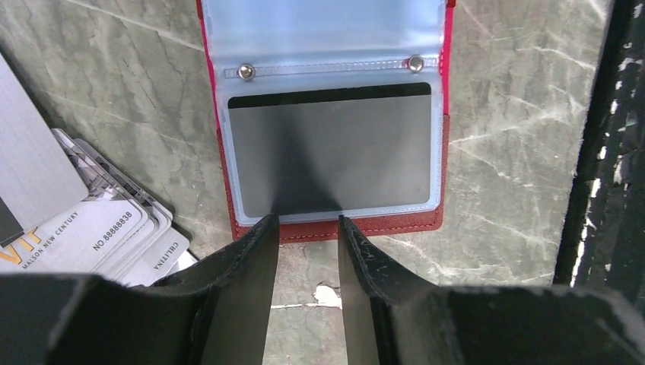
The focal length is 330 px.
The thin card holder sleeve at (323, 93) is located 57mm from the end effector's fingertips.
